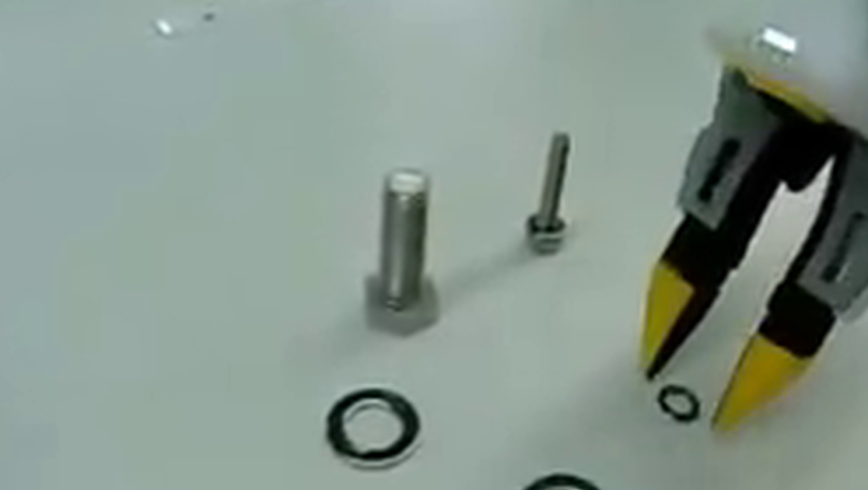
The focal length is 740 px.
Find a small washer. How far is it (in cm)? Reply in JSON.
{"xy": [358, 400], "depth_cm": 28.3}
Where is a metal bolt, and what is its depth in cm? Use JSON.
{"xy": [397, 295], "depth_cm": 30.6}
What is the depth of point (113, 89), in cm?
48.1
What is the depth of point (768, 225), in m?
0.382
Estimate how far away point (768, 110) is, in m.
0.241
